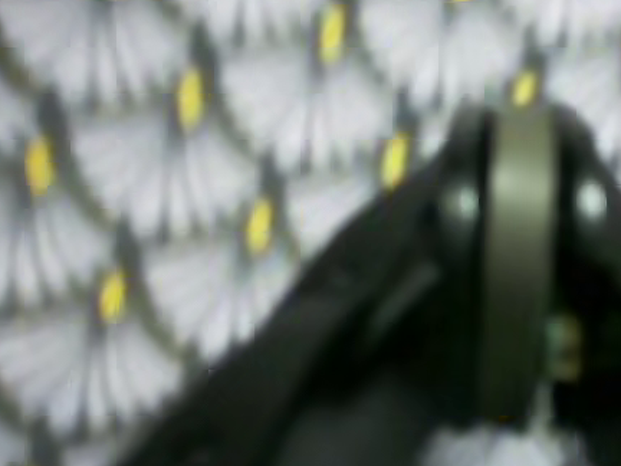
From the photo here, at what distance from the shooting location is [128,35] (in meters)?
0.149

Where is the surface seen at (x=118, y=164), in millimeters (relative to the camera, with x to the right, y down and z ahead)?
(-33, -12, 151)

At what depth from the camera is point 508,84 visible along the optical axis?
0.148 metres

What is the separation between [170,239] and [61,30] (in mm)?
41

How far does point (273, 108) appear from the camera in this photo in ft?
0.491

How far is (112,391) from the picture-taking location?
0.155 meters

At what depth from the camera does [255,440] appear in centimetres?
6.5

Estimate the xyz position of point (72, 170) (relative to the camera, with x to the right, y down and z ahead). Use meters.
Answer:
(-0.040, -0.011, 0.151)

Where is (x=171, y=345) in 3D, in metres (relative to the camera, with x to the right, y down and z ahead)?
(-0.024, 0.020, 0.154)

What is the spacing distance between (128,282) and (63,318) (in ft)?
0.041

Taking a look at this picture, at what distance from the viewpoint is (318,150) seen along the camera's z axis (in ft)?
0.492

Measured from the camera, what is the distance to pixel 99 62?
150 millimetres

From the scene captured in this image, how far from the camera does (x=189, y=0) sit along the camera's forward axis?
14.8 cm

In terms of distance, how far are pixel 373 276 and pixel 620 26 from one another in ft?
0.308

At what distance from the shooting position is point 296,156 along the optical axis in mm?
150

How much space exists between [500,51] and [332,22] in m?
0.032

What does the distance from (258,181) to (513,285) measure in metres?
0.067
